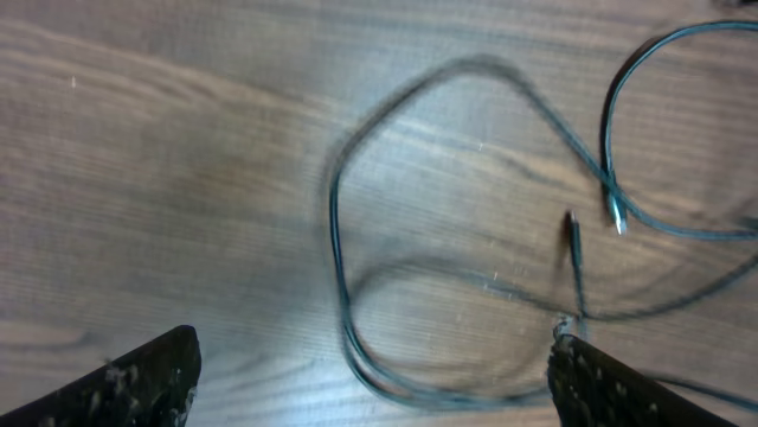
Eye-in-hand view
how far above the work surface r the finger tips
approx. 0.15 m
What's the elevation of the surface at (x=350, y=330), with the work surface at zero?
approx. 0.00 m
